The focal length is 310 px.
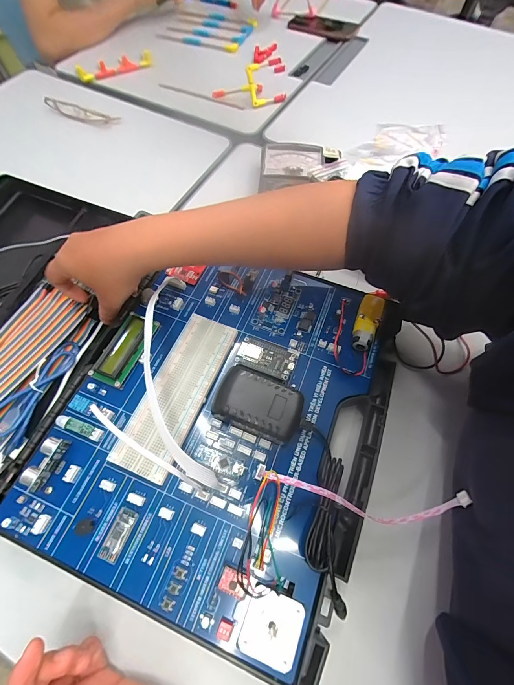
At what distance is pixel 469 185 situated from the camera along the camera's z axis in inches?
7.85

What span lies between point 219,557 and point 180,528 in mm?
39

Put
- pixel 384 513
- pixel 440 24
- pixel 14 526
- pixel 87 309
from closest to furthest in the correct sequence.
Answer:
1. pixel 14 526
2. pixel 384 513
3. pixel 87 309
4. pixel 440 24

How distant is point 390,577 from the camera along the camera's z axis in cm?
27.6

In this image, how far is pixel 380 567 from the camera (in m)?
0.280

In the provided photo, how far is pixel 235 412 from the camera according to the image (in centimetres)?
26.9

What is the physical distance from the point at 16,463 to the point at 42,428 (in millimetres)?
33

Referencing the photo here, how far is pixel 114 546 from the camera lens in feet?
0.822

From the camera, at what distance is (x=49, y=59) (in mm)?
645

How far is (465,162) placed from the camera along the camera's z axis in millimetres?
206

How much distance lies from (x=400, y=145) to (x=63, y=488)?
2.197 feet

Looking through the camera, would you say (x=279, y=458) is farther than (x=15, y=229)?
No

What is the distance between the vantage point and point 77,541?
252 mm

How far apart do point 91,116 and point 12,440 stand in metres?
0.544

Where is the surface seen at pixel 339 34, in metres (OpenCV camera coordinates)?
(0.182, -0.676, 0.677)

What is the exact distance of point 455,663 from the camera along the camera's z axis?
0.205m

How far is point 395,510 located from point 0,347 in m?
0.448

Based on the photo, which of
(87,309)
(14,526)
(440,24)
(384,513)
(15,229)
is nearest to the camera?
(14,526)

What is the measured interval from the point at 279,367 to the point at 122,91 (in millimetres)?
638

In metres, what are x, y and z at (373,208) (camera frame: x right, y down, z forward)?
(0.095, -0.109, 0.251)

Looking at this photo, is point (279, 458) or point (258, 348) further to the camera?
point (258, 348)

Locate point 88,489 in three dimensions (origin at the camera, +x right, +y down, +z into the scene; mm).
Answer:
(-147, 129, 270)

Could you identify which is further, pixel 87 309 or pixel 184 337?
pixel 87 309
